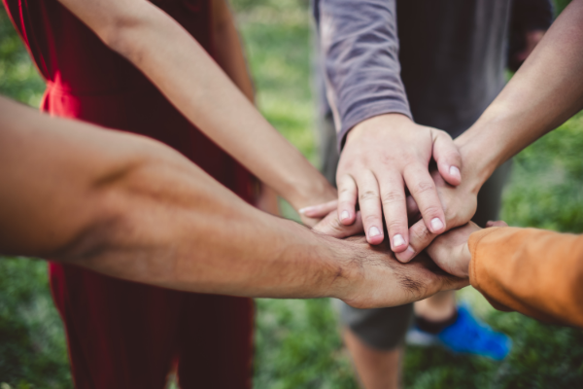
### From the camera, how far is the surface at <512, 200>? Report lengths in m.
approximately 1.424 m

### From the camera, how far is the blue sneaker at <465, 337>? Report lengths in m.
approximately 1.061 m

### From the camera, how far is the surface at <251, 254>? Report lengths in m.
approximately 0.443 m

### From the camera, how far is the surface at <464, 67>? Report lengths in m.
approximately 0.742 m

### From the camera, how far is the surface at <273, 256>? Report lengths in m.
approximately 0.459 m

